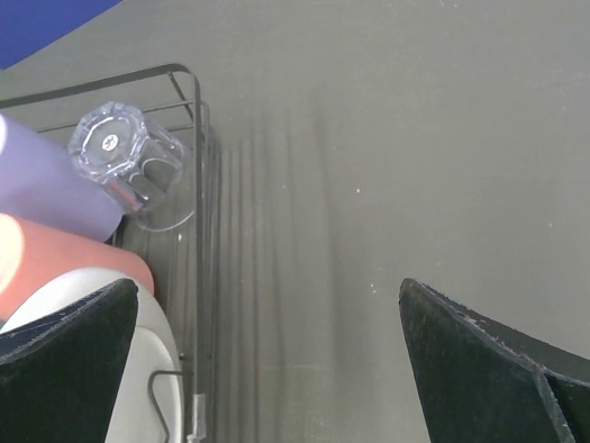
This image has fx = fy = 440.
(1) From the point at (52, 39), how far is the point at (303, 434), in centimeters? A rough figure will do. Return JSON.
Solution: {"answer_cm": 55}
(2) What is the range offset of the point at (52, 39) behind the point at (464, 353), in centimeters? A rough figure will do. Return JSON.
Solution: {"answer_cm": 44}
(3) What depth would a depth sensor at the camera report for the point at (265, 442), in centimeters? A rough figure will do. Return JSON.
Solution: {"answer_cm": 33}
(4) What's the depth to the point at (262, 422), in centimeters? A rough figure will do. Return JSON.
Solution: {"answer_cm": 33}
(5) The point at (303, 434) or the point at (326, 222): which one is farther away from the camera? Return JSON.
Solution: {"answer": "point at (326, 222)"}
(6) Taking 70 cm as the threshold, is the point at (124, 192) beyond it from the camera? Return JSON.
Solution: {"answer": false}
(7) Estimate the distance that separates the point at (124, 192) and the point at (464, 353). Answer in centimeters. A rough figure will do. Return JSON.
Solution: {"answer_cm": 29}
